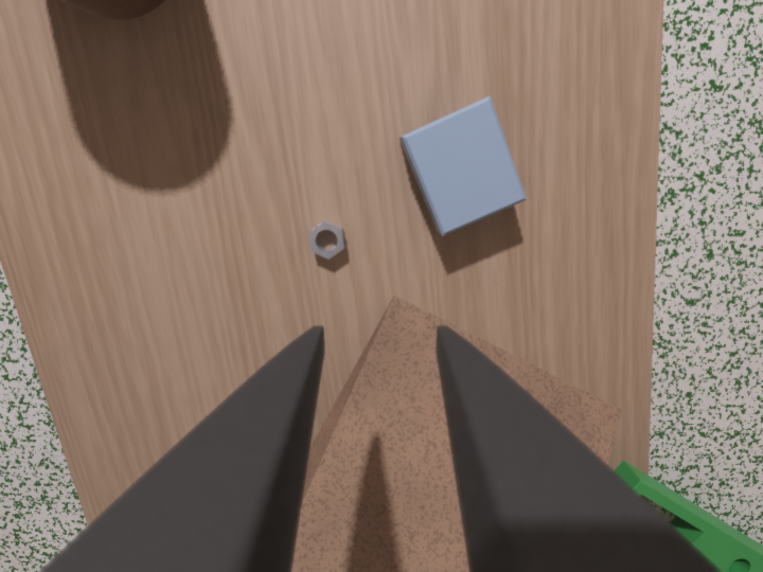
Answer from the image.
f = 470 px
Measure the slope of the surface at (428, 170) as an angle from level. ~0 degrees
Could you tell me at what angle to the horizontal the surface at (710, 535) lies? ~0 degrees
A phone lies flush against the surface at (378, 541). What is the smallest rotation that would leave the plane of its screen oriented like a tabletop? ~30 degrees
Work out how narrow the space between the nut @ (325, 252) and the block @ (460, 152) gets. ~4.2 centimetres
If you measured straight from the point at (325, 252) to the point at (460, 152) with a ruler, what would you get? ~7.8 centimetres
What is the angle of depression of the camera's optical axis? ~75 degrees
